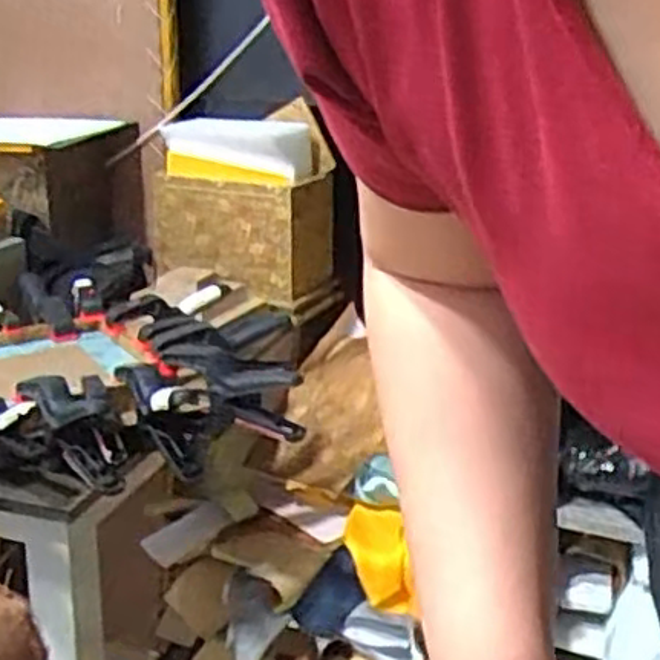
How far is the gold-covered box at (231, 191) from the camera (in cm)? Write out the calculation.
Edge pixels: (294, 101), (294, 309)
Actual size ≈ 31.1 cm
Apparent size = 309 - 101 = 208 px
Focal length ≈ 940 px
Distance = focal length · actual size / apparent size = 940 · 31.1 / 208 = 140.5 cm
